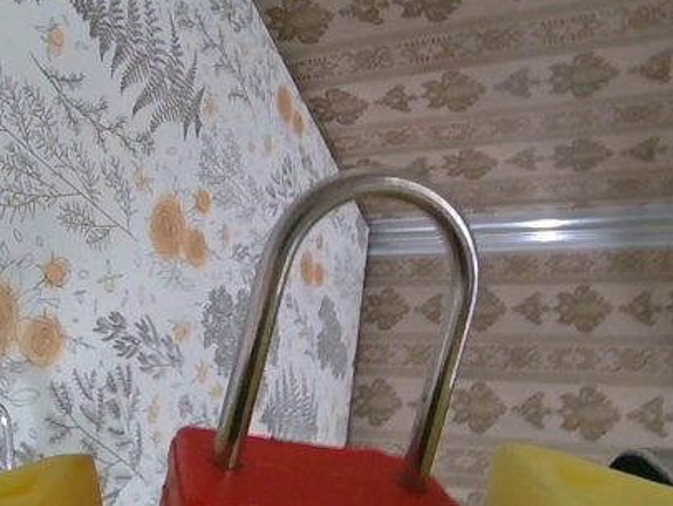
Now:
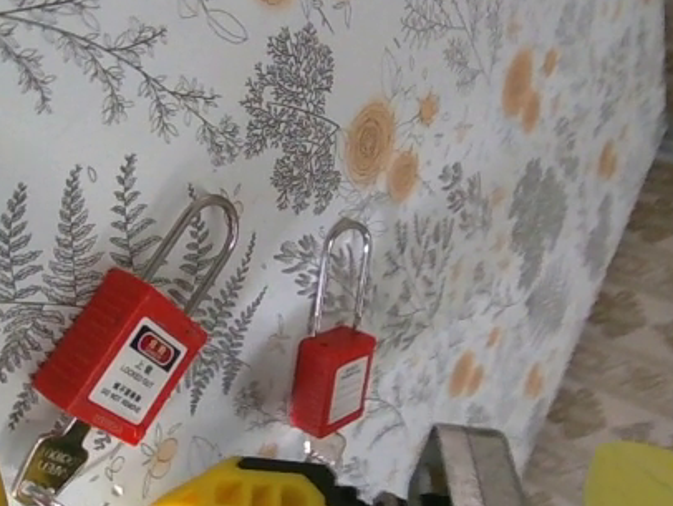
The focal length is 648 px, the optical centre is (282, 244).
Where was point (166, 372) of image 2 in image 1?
out of view
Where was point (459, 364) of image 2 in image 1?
hidden
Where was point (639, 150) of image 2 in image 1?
[346, 253]
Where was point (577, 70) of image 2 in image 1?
[240, 202]
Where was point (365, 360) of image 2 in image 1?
out of view
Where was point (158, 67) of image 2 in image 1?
out of view
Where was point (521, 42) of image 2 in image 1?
[158, 191]
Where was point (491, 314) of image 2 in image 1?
hidden
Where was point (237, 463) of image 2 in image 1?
out of view
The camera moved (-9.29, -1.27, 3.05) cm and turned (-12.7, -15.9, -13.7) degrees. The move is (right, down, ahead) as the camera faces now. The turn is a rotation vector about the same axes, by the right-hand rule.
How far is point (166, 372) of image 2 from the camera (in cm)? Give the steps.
Match in image 1: out of view, so can't triangulate
Depth: about 21.7 cm
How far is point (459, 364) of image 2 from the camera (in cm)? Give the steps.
Match in image 1: hidden, so can't triangulate
Depth: about 49.2 cm
